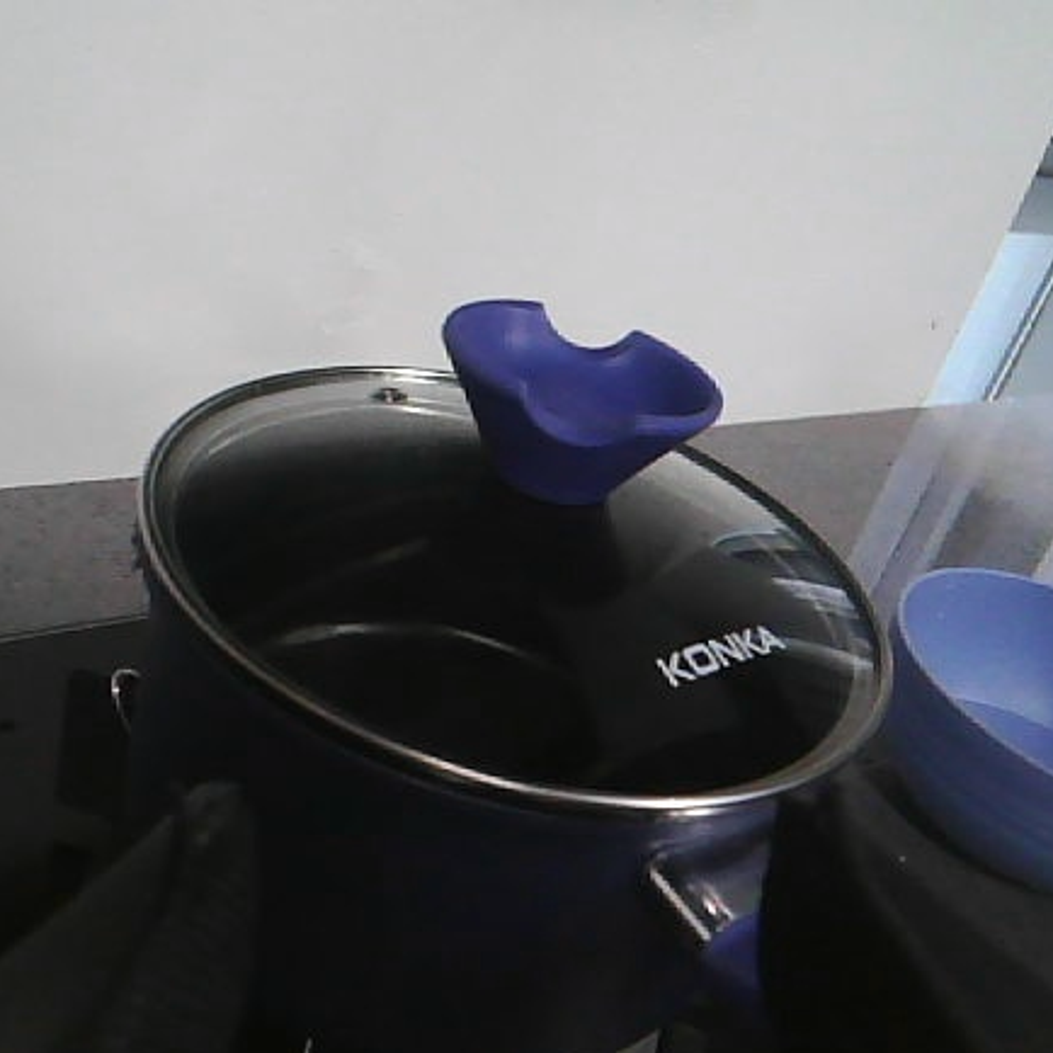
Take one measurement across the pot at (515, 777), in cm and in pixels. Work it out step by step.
Real size ≈ 17.5 cm
Edges: (315, 372), (680, 1007)
Size in the image = √((680 - 315)² + (1007 - 372)²) = 732 px
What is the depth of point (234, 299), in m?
0.50
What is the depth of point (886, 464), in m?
0.76
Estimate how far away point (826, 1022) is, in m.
0.10
